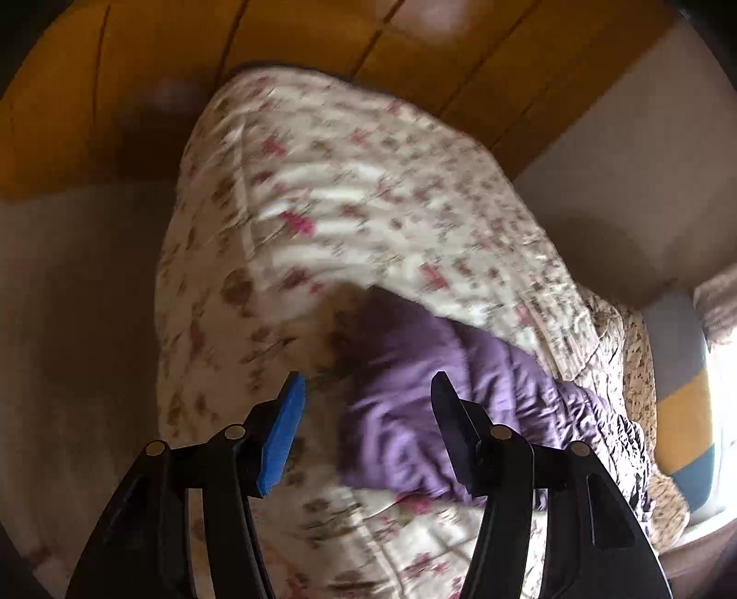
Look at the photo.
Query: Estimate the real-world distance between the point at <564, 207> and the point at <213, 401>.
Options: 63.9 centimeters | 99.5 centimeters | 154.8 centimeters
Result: 154.8 centimeters
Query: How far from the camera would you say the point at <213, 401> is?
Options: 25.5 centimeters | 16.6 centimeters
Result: 16.6 centimeters
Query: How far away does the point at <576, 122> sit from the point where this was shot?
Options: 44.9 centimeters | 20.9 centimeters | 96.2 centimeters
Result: 96.2 centimeters
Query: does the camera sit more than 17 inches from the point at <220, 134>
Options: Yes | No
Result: No
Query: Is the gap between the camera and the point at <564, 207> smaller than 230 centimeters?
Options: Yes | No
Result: Yes
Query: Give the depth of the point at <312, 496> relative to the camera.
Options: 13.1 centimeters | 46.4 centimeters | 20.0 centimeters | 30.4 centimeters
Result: 13.1 centimeters
